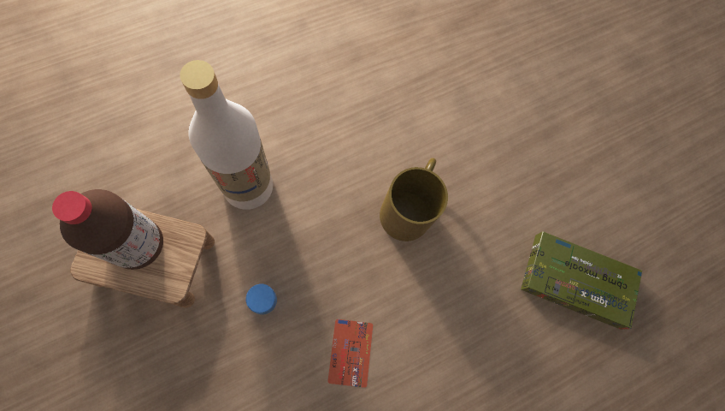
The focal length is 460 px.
camera to the cylinder at (261,299) distance pls
Round it. Answer: Roughly 0.63 m.
Distance, the box at (582,281) to the bottle at (108,228)? Round it. Answer: Around 0.62 m, point to point.
Determine whether the bottle at (108,228) is located at a distance greater than 0.2 m from the camera. Write 1 for yes and 0 for no. Answer: 1
